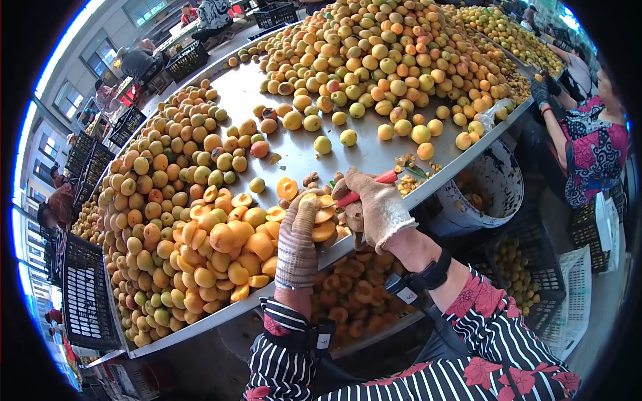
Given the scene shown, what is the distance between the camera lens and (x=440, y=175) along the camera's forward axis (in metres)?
0.37

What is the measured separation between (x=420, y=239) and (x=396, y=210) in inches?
2.06

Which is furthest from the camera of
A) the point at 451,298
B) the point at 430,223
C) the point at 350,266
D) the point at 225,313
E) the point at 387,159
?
the point at 430,223

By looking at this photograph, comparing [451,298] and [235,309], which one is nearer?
[451,298]

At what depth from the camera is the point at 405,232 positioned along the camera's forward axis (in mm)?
252

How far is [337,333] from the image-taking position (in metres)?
0.48

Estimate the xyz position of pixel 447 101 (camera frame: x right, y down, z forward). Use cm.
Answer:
(37.6, -33.1, 49.8)

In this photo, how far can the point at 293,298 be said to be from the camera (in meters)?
0.27

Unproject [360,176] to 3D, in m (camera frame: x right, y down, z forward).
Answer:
(0.045, -0.040, 0.268)

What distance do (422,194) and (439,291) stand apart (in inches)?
7.50

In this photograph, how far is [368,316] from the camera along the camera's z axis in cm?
49.3

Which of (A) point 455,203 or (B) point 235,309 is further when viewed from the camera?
(A) point 455,203

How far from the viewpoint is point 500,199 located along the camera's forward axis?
0.56m

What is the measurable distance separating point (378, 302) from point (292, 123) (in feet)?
1.72

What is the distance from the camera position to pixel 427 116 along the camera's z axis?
1.646 ft

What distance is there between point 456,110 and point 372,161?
1.038 ft

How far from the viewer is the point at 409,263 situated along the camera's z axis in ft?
0.87

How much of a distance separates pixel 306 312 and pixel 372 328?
29.3 cm

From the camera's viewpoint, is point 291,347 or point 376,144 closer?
point 291,347

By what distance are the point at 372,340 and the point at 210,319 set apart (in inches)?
16.31

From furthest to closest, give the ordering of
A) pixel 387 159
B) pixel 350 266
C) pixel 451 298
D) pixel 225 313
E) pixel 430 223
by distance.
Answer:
pixel 430 223 > pixel 350 266 > pixel 387 159 > pixel 225 313 > pixel 451 298

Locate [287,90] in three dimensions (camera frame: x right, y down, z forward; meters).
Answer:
(-0.122, -0.364, 0.559)

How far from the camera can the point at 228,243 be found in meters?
0.34
